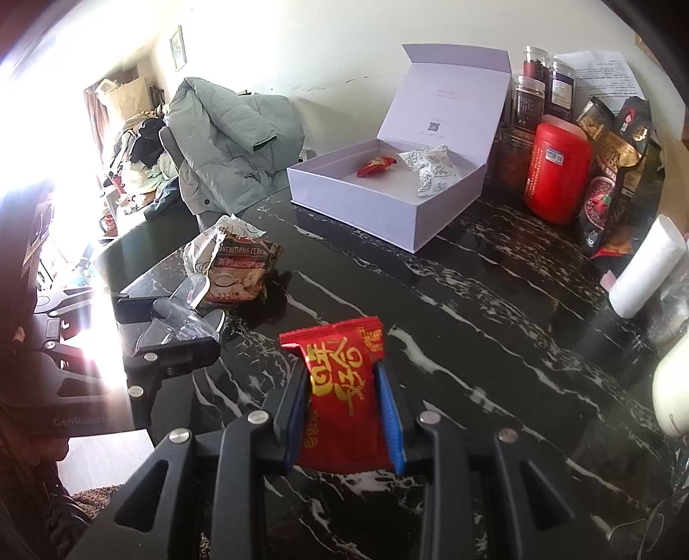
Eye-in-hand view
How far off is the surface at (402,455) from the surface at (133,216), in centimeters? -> 225.9cm
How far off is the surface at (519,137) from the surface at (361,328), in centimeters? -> 46.0cm
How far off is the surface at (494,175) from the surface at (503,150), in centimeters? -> 5.3cm
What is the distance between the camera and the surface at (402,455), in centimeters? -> 6.6cm
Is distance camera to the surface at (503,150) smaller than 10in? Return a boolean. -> false
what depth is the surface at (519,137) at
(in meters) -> 0.321m
